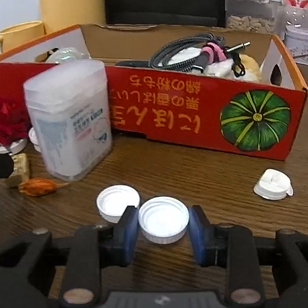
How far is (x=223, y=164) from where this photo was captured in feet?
0.80

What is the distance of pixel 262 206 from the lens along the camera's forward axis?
0.659 feet

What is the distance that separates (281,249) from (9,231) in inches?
7.19

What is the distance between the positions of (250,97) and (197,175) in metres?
0.08

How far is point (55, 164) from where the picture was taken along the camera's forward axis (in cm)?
21.9

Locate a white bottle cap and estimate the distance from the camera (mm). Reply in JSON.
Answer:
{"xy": [162, 223], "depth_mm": 137}

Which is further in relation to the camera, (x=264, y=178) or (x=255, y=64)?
(x=255, y=64)

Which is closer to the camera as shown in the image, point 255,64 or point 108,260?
point 108,260

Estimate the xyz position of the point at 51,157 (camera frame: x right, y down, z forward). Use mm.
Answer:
(-81, 3, 216)

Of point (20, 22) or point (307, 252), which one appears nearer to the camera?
point (307, 252)

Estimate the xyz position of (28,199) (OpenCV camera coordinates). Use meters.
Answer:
(-0.102, 0.037, 0.213)

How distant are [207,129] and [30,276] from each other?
203mm

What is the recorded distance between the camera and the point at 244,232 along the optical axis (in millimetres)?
91

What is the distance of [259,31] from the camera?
0.49 meters

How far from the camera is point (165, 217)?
0.14 m

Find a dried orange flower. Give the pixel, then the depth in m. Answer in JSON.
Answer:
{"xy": [38, 187], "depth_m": 0.210}

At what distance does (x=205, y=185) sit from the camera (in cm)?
22.2

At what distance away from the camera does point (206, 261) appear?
9.5cm

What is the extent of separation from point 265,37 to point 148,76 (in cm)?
25.5
